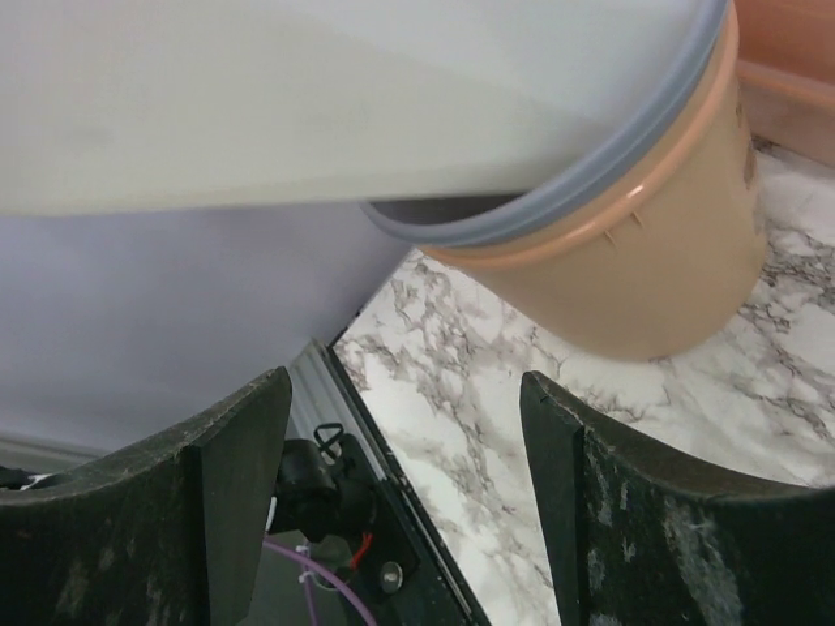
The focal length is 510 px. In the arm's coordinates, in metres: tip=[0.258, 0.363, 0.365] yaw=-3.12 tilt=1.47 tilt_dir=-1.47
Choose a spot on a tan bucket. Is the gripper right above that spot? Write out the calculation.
Tan bucket: pixel (636, 277)
Where the gripper would land: (699, 541)
Error right in the image ≈ 0.039 m, after correcting for the viewing angle (in raw pixels, the point is left of the landing spot)
Error up in the image ≈ 0.125 m
Image right, in the arm's axes = (cos(yaw), sin(yaw)) = (cos(-3.12), sin(-3.12)) = (-1.000, -0.022)
Image up, in the arm's axes = (-sin(yaw), cos(yaw)) = (0.022, -1.000)
Move = error right × image right + error up × image up = 0.039 × (-1.000, -0.022) + 0.125 × (0.022, -1.000) = (-0.036, -0.126) m
Goal = tip + move = (0.258, 0.363) + (-0.036, -0.126) = (0.222, 0.237) m
Length of the move = √((-0.036)² + (-0.126)²) = 0.131 m
Lined up (within 0.02 m)? 0.131 ≥ 0.02, so no
